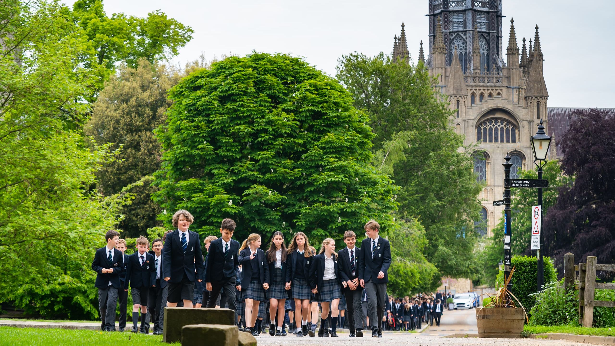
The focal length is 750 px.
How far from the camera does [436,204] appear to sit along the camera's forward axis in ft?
150

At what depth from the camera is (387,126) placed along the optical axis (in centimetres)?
4794

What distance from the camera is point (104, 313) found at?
48.4 feet

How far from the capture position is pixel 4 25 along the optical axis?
2328cm

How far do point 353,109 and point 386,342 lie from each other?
18.8 m

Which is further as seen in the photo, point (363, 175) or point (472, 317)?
point (472, 317)

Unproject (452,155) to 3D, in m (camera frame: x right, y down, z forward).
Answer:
(9.29, -1.13, 47.94)

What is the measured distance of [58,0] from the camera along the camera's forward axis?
23891 millimetres

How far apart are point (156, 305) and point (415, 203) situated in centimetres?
3326

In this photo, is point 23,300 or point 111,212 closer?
point 23,300

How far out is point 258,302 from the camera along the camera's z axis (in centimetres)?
1450

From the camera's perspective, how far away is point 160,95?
36250 millimetres

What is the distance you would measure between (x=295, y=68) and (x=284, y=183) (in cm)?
510

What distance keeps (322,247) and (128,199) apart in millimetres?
15037

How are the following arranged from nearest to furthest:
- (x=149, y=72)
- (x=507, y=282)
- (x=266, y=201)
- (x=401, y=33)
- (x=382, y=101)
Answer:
(x=507, y=282) < (x=266, y=201) < (x=149, y=72) < (x=382, y=101) < (x=401, y=33)

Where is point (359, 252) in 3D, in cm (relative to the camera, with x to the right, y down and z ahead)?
(96, 147, 1378)

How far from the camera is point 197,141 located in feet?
88.1

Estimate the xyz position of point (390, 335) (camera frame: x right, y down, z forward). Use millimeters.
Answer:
(2070, 4054, 18688)

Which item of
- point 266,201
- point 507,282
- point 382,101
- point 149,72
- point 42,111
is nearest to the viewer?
point 507,282

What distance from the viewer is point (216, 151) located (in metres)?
27.0

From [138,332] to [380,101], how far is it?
35622 millimetres

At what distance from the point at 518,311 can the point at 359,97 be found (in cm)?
3466

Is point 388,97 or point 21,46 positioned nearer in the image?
point 21,46
